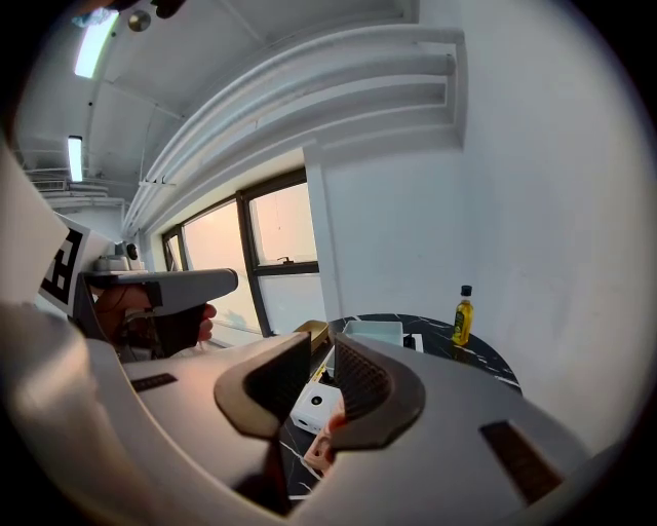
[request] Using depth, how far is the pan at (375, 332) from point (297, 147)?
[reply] 122.2 centimeters
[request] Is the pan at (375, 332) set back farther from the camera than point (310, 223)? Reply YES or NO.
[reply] NO
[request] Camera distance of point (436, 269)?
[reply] 85.4 centimeters
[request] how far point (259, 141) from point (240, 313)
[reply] 204.3 centimeters
